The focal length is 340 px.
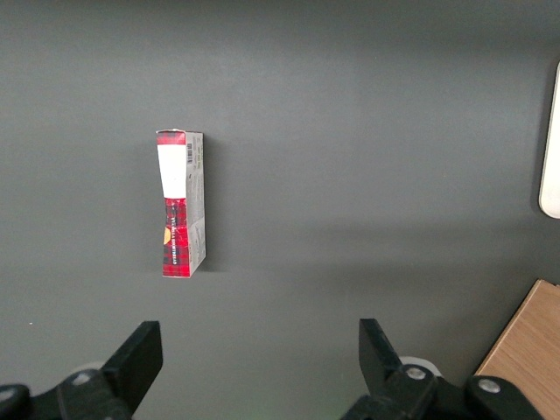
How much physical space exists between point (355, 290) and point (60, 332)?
532 mm

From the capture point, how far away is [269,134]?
53.2 cm

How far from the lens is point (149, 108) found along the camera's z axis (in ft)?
1.71

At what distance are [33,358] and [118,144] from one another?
0.43 m

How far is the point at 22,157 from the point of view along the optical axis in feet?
1.76

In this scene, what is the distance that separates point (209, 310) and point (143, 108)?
35.2cm

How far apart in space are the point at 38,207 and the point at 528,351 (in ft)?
2.75

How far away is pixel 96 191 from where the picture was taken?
54.8cm

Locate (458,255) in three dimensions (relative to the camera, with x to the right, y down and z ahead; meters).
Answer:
(0.301, 0.070, 0.576)

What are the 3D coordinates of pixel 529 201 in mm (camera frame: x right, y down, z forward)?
(409, -21, 558)

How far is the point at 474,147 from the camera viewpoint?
53.7 cm

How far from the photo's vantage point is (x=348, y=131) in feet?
1.74

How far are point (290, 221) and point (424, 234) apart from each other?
22.5 cm

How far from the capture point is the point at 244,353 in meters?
0.62

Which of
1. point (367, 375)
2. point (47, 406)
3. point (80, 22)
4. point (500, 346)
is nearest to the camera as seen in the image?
point (47, 406)

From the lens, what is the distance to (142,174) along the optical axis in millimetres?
543

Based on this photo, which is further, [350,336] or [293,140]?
[350,336]

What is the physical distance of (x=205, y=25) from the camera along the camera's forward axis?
49.8 centimetres

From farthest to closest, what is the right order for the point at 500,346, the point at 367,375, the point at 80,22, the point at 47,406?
the point at 500,346 → the point at 80,22 → the point at 367,375 → the point at 47,406

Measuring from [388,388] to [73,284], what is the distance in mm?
634

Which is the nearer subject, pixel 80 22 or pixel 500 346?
pixel 80 22

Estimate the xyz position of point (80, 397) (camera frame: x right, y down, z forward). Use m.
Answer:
(-0.052, 0.047, 0.087)
